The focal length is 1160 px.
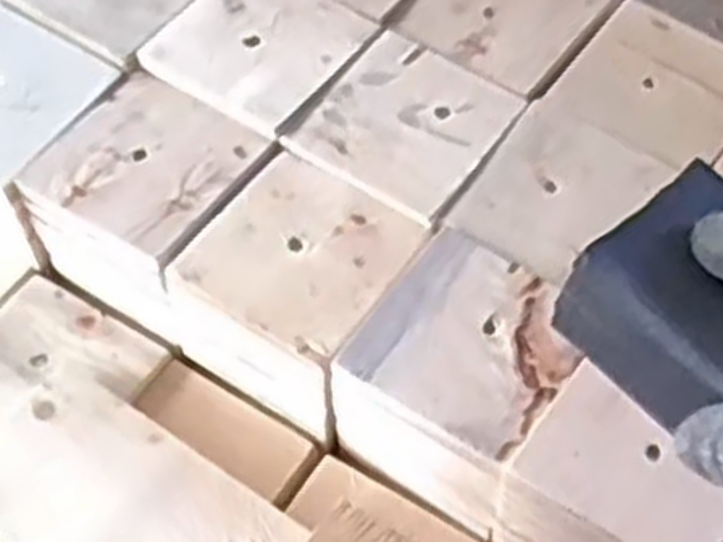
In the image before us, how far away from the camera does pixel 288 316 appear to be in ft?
1.712

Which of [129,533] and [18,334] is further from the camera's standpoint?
[18,334]

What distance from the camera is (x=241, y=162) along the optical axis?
573 mm

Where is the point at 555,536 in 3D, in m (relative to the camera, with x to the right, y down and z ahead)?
(0.083, 0.114, 0.486)

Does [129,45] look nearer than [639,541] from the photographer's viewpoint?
No

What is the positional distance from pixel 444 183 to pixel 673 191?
18.4 centimetres

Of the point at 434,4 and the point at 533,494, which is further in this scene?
the point at 434,4

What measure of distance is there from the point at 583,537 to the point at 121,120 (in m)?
0.307

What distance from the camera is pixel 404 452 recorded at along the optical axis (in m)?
0.563

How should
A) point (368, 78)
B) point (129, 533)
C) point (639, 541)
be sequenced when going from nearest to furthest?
point (639, 541) < point (129, 533) < point (368, 78)

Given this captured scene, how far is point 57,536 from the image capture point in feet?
1.751

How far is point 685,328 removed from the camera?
13.73 inches

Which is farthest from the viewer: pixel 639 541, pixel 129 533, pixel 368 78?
pixel 368 78

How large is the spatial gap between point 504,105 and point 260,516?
233 millimetres

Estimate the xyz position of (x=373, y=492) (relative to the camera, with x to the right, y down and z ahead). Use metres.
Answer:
(0.006, 0.107, 0.553)

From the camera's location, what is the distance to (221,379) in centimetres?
59.3

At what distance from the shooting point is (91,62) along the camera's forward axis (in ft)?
2.008

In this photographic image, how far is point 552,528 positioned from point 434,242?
0.142 m

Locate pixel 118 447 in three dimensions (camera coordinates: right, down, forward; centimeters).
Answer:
(-11.3, 8.3, 54.9)

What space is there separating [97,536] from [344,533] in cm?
15.2

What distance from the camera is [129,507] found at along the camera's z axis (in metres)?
0.534

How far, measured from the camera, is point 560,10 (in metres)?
0.616

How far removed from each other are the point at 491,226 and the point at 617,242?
0.180m
